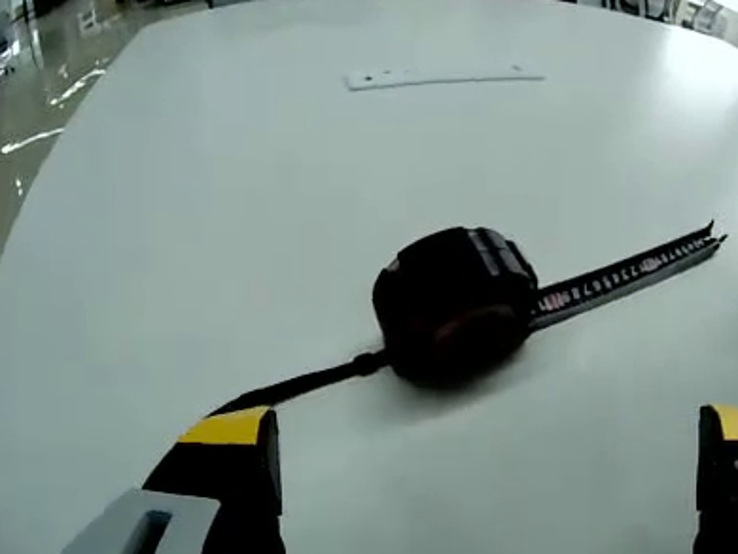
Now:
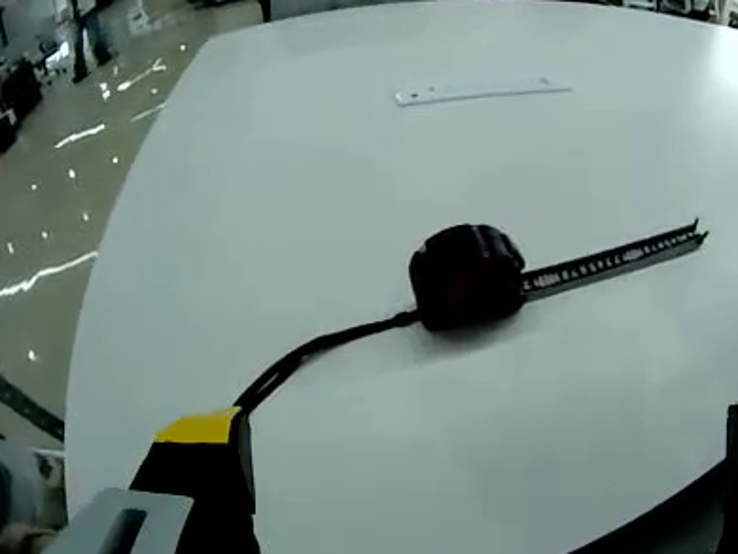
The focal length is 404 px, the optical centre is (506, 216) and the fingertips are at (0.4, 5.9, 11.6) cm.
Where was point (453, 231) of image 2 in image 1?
[440, 238]
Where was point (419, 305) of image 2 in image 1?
[387, 343]
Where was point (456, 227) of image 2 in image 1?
[446, 233]
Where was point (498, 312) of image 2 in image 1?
[501, 350]
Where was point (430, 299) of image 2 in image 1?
[405, 335]
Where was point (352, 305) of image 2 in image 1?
[303, 351]
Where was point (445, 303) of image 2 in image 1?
[431, 340]
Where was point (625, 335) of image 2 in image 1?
[656, 368]
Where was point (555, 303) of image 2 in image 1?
[565, 331]
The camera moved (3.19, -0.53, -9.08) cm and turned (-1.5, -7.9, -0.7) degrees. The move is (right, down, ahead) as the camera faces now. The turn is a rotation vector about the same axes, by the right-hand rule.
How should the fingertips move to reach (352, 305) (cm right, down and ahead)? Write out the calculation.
Same point in image 1: (303, 351)
Lens distortion: too large to triangulate
Depth by eye ≈ 32.0 cm
Right of the camera ≈ -13.0 cm
Down from the camera ≈ 7.6 cm
Offset = (right, down, depth) - fingertips = (-13.0, 7.6, 32.0) - (0.4, 5.9, 11.6) = (-13.4, 1.7, 20.4) cm
Is that point where the fingertips would close? no
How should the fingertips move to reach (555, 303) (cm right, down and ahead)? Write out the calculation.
Same point in image 1: (565, 331)
Lens distortion: small
Corrected for the turn = (565, 331) rotated by (1.5, 7.9, 0.7) degrees = (621, 324)
Disparity in x = 621 - 555 = 66 px
Pixels from centre = 621 - 506 = 115 px
Depth = (focal length * move right - pixels from centre * move ahead) / disparity = (404 * 3.19 - 115 * (-9.08)) / 66 = (1288.76 - (-1044.2)) / 66 = 2332.96 / 66 = 35.3 cm
Right of the camera ≈ 4.4 cm
Down from the camera ≈ 7.8 cm
Offset = (right, down, depth) - fingertips = (4.4, 7.8, 35.3) - (0.4, 5.9, 11.6) = (4.0, 1.9, 23.7) cm
Is that point where the fingertips would close? no
